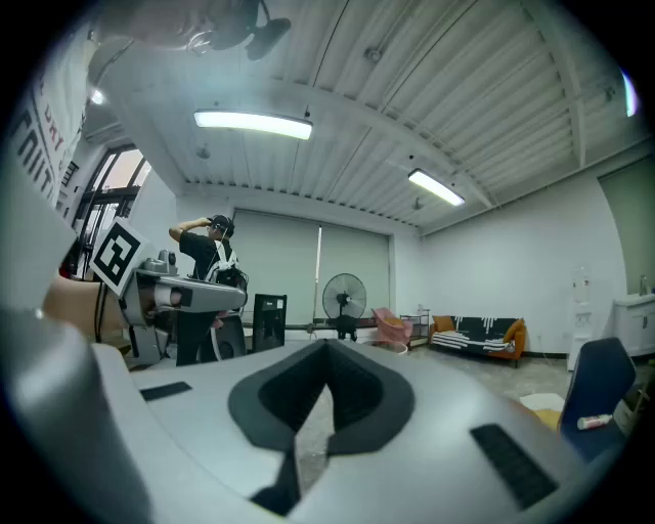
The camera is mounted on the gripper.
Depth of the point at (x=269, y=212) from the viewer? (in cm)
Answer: 282.1 cm
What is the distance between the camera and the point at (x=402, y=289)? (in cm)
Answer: 339.4 cm
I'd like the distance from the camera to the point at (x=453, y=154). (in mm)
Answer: 1506 mm
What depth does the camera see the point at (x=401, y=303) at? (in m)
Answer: 3.321 m
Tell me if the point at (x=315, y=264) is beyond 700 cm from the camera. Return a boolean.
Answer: False
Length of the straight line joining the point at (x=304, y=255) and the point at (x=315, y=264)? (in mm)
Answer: 289 mm
